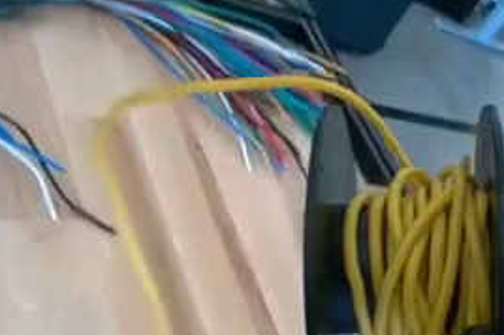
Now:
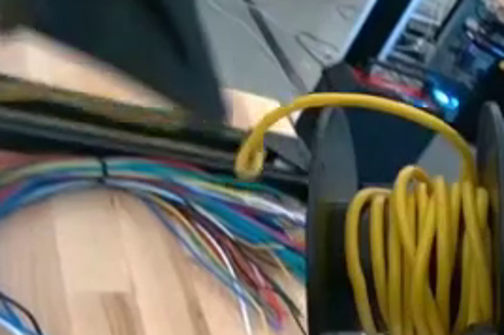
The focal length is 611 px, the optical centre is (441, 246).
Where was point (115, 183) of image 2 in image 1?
[96, 1]
